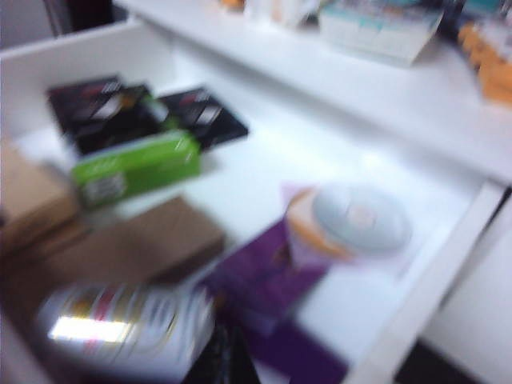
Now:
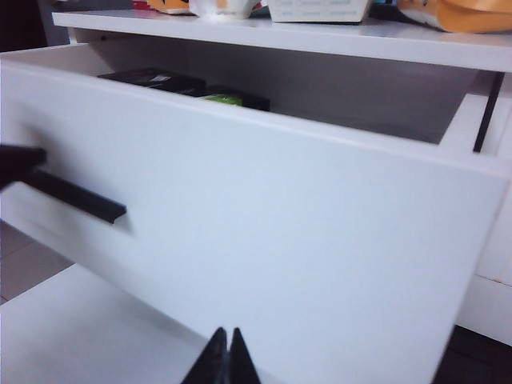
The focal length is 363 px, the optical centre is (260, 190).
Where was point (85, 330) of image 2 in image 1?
hidden
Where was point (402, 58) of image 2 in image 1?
[431, 144]
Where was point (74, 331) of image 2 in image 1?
hidden
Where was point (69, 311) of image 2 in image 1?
hidden
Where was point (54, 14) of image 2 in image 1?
out of view
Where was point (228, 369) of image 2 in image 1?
on the gripper
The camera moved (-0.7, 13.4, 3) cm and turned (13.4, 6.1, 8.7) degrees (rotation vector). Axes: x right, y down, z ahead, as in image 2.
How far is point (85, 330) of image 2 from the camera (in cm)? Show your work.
Match in image 1: hidden, so can't triangulate
Depth by eye ≈ 43.3 cm
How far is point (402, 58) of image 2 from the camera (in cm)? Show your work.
Match in image 1: (431, 144)
Lens distortion: small
Without the rotation = (431, 144) rotated by (-13.4, -6.1, -8.7) degrees = (382, 208)
Shift in y = 208 - 58 = 150 px
Pixels from centre = 208 - 190 = 18 px
Depth = (focal length · move down - pixels from centre · move ahead) / shift = (363 · 13.4 - 18 · 3) / 150 = (4864.2 - 54) / 150 = 4810.2 / 150 = 32.1 cm
